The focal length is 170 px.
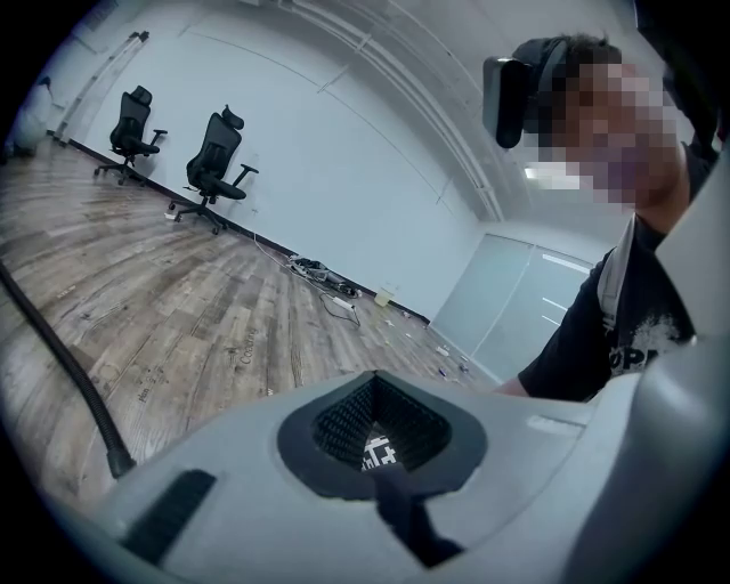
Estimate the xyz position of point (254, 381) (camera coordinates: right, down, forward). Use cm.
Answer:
(-36.3, 29.2, 44.6)

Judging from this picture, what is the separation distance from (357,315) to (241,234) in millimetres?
1698

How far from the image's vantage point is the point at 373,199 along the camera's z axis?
2.288 metres

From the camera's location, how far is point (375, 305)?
96.56 inches

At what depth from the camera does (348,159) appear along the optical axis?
1.935 meters

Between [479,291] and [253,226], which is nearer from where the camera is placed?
[253,226]

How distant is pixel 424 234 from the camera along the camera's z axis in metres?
2.877

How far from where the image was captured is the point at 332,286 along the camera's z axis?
2002mm

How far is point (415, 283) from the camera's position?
3.202 m

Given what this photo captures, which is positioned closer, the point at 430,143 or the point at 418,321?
the point at 430,143

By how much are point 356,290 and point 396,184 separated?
168.6cm

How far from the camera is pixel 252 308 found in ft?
2.531

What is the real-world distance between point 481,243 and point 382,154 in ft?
8.695

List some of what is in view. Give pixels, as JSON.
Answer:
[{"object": "hose", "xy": [69, 366]}]

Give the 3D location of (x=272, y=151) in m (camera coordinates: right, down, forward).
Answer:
(-1.151, -1.622, 1.539)

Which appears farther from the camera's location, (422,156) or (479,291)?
(479,291)

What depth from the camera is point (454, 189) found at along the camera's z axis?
2.795m

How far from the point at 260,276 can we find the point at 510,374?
330.3 centimetres
